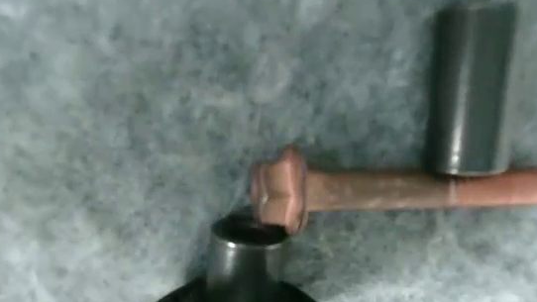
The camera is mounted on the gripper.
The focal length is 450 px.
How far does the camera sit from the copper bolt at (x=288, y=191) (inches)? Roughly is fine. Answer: approx. 4 inches
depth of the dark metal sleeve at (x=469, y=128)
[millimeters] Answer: approx. 110 millimeters
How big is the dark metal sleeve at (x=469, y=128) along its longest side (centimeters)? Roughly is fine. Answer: approx. 4 centimeters
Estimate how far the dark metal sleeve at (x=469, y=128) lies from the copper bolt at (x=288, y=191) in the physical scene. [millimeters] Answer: approx. 47 millimeters
